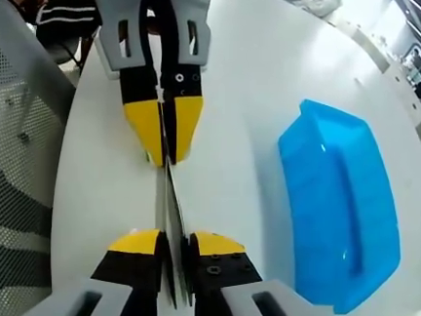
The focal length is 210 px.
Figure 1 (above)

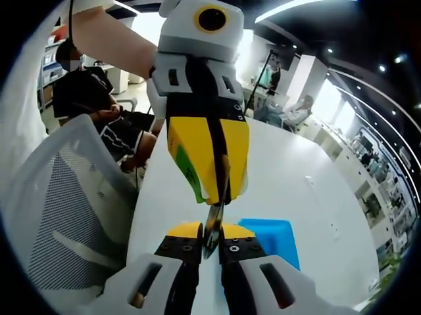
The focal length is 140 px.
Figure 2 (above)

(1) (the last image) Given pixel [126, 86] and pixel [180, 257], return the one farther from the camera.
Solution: pixel [126, 86]
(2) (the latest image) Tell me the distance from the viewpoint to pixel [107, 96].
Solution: roughly 69.9cm
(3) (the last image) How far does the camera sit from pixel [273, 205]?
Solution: roughly 32.7cm
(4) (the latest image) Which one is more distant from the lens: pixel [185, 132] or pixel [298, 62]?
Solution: pixel [298, 62]
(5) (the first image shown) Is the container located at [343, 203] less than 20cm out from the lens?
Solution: yep
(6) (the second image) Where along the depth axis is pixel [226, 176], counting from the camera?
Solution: roughly 6.5cm
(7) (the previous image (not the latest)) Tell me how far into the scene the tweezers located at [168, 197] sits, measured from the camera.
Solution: roughly 13.5cm
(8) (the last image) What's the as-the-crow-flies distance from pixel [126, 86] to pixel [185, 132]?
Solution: roughly 368.6cm
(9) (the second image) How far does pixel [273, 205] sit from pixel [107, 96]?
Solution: roughly 112.4cm
